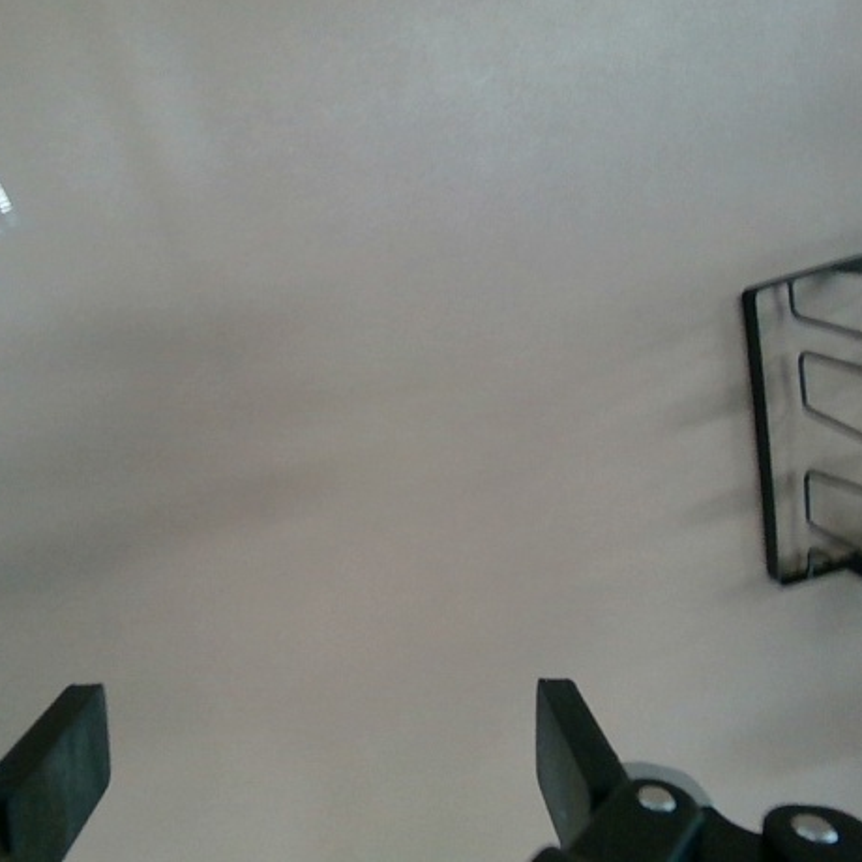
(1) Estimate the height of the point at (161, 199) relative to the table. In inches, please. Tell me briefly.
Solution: It's 0.0 inches up.
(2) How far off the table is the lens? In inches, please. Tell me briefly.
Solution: The camera is at 17.7 inches.
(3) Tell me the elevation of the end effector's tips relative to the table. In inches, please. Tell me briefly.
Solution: The drop is 12.2 inches.
